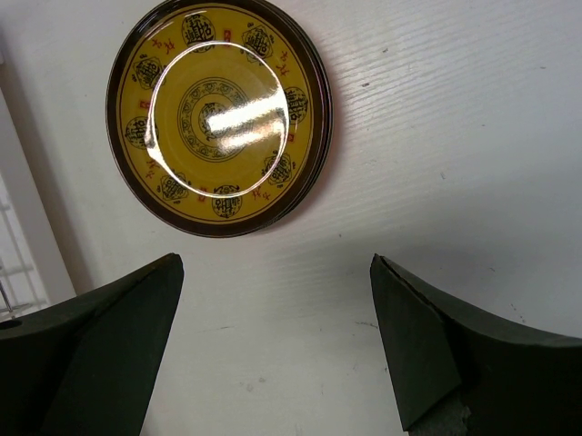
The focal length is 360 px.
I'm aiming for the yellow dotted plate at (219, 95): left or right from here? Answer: Left
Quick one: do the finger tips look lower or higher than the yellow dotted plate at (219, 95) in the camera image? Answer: Lower
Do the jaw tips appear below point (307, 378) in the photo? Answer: No
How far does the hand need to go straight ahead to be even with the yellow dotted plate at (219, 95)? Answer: About 13.2 cm
